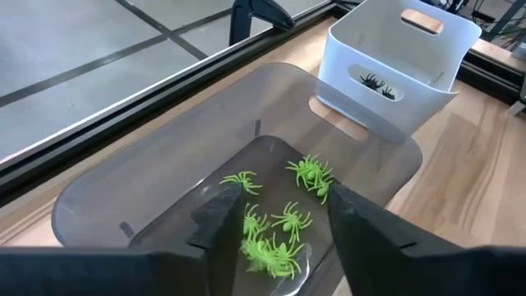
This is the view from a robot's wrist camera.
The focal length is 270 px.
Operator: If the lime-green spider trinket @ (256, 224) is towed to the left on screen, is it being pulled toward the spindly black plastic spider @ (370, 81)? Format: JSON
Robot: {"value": "no"}
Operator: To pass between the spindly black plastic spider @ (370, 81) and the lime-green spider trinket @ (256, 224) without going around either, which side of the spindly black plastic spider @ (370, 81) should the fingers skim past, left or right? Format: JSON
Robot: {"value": "left"}
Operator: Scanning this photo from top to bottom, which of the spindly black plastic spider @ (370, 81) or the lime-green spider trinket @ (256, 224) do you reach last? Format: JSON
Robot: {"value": "the lime-green spider trinket"}
